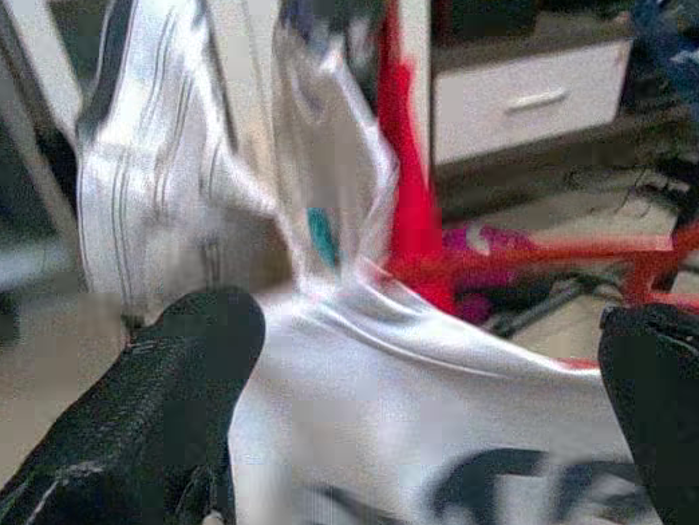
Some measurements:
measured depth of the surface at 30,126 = 52.6 centimeters
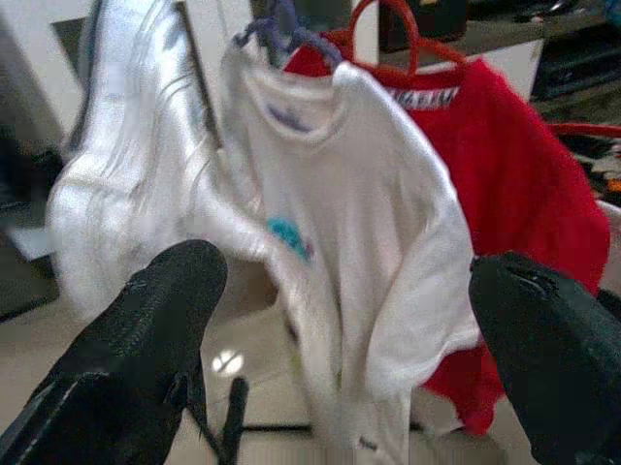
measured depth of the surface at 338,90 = 27.3 centimeters
